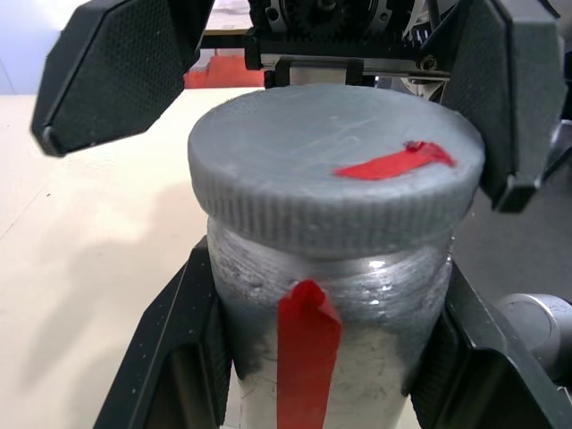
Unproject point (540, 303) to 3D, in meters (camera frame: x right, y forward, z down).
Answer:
(0.222, 0.304, 0.077)

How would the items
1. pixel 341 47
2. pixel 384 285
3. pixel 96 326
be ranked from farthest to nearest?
pixel 96 326, pixel 341 47, pixel 384 285

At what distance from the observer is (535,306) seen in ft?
1.004

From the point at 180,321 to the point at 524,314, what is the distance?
0.350 metres

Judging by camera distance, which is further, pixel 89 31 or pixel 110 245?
pixel 110 245

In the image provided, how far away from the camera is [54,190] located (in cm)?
38.4

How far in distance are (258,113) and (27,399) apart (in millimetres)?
239

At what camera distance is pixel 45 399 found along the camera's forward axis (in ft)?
0.669

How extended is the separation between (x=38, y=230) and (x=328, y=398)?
360 millimetres

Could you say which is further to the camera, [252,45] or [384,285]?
[252,45]

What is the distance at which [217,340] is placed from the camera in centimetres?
6.5

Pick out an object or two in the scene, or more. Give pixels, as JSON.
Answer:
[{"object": "red strip", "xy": [308, 353]}, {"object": "small clear cylindrical jar", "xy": [357, 332]}]

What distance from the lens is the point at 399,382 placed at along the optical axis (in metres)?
0.065

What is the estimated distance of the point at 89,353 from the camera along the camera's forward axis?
22.7 cm

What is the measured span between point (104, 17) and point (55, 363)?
235 millimetres

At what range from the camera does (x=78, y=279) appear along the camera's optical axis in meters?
0.279

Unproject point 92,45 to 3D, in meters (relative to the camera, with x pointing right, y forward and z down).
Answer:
(-0.033, 0.060, -0.029)

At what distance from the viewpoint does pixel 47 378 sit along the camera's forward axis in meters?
0.214
